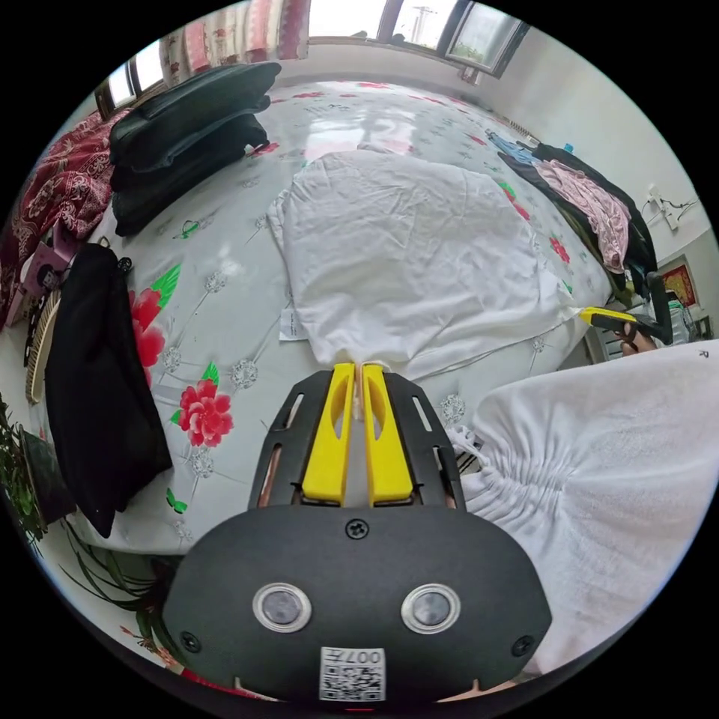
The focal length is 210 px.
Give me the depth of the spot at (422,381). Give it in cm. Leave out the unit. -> 23.3
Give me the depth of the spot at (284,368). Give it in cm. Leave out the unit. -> 22.3
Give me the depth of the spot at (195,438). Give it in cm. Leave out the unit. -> 19.3
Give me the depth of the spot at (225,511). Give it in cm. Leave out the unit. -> 17.9
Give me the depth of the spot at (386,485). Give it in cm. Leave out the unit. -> 6.2
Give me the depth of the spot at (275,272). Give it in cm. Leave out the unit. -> 24.4
